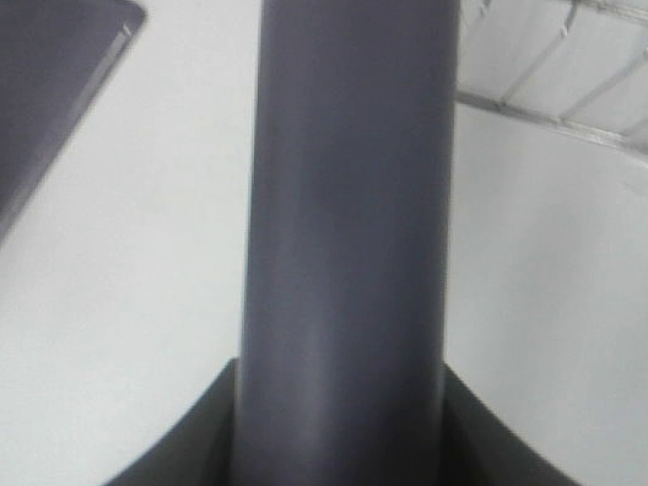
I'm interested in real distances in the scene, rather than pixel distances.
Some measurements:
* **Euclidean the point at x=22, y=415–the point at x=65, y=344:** 0.05 m
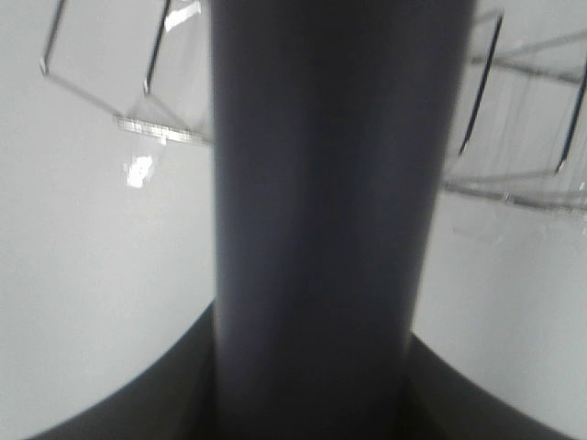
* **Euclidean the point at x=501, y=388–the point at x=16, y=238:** 0.30 m
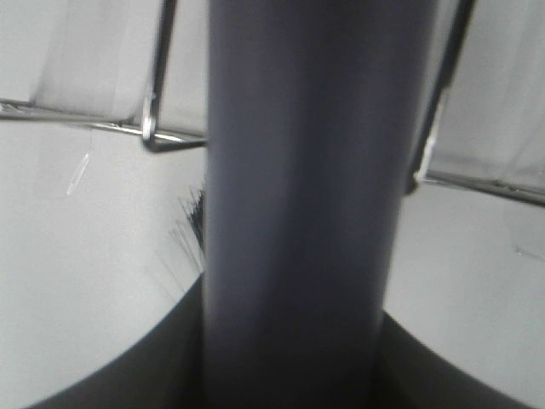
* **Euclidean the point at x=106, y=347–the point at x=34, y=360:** 0.14 m
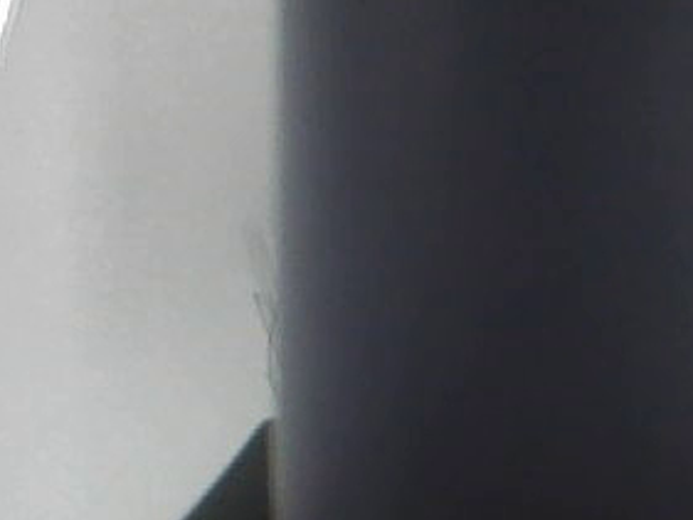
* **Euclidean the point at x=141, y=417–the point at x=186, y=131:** 0.04 m
